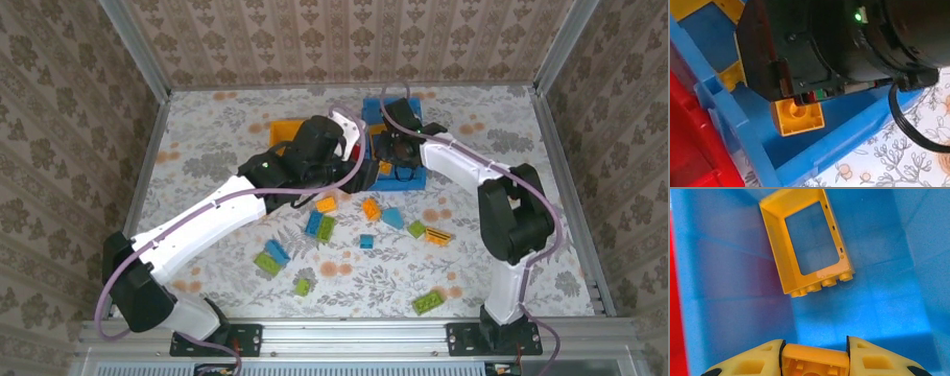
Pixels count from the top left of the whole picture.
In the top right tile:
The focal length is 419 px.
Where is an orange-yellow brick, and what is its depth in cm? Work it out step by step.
Pixel: (798, 114)
Edges: (774, 120), (821, 110)
Size in the image = √((821 − 774)² + (120 − 110)²) = 48 px
Physical size ≈ 3.2 cm
Distance = focal length × physical size ÷ size in the image = 419 × 3.2 ÷ 48 = 27.9 cm
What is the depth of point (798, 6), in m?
0.20
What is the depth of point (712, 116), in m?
0.27
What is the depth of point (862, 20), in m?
0.17
